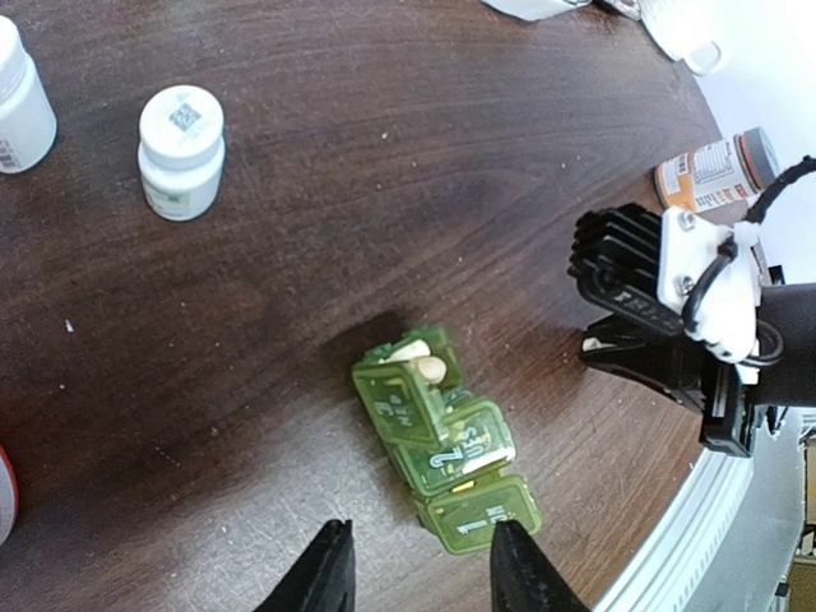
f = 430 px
Looking at the image, does the white bottle at (x=182, y=149) sit to the right of the end effector? -> No.
Along the approach direction, how far must the gripper still advance to reach the white bottle at (x=182, y=149) (inches)? Just the number. -> 1.9
